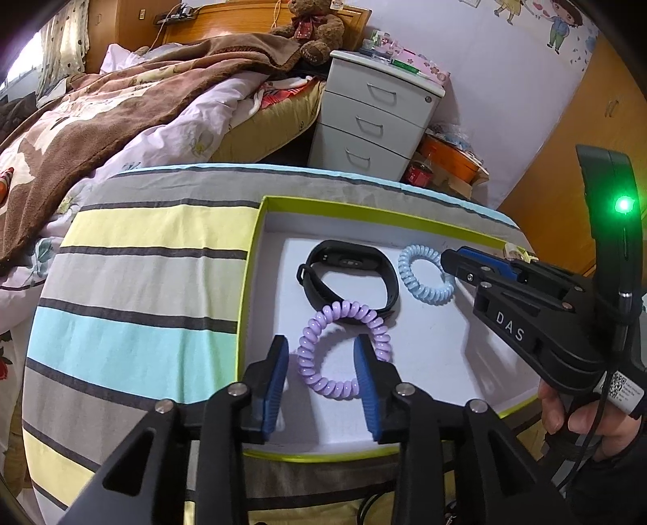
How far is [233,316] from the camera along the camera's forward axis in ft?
0.46

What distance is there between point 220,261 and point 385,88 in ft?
2.69

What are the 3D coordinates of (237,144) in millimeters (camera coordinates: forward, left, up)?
(547, 211, 342)

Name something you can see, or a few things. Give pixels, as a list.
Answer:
- purple coil band [344, 349]

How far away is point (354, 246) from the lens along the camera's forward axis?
0.16 m

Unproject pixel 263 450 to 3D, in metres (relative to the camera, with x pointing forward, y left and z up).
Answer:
(0.082, 0.023, -0.070)

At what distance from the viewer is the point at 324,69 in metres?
0.69

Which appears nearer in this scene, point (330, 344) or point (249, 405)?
point (249, 405)

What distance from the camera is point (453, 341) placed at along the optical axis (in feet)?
0.53

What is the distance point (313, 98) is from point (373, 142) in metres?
0.27

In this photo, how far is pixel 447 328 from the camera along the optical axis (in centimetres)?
16.6

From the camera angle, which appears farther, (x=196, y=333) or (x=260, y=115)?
(x=260, y=115)

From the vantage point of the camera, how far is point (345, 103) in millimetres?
717

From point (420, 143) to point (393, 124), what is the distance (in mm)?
304

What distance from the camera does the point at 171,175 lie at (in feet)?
0.64

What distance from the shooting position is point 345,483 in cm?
10.1

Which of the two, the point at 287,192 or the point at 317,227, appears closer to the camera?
the point at 317,227

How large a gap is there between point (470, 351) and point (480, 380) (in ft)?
0.08
